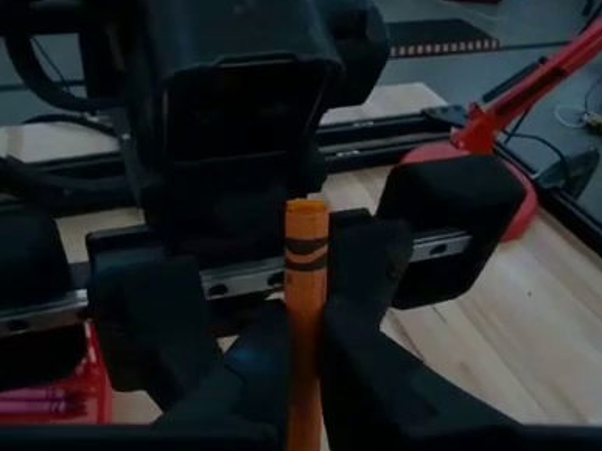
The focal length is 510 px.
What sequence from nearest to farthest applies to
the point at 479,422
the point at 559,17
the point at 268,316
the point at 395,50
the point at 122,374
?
the point at 479,422
the point at 268,316
the point at 122,374
the point at 395,50
the point at 559,17

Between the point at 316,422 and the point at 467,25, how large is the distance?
369.5cm

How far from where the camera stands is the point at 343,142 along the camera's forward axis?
0.603 metres

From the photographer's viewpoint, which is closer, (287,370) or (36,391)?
(287,370)

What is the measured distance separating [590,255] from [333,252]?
1.539ft

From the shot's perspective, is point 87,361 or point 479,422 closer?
point 479,422

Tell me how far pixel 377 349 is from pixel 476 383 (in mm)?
348

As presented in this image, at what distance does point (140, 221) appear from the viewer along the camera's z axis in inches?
18.58

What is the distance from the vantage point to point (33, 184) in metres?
0.433

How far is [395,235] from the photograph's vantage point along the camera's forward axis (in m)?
0.155

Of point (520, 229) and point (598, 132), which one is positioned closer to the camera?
point (520, 229)

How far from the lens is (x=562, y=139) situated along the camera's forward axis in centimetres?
238.3

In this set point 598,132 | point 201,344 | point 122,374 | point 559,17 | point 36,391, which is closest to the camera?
point 201,344

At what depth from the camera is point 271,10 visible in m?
0.131

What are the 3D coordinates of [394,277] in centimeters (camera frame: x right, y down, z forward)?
(2.7, 1.6, 15.5)

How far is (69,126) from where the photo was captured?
56.3cm

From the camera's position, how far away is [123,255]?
0.466 ft

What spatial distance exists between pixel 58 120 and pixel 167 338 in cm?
53.8

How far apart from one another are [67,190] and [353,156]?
306mm

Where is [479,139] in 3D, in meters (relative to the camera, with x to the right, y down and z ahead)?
(0.180, -0.088, 0.535)

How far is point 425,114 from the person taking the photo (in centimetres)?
65.0

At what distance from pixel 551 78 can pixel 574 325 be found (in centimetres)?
23.3

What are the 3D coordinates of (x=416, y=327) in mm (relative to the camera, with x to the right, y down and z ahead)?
(93, 84, 425)
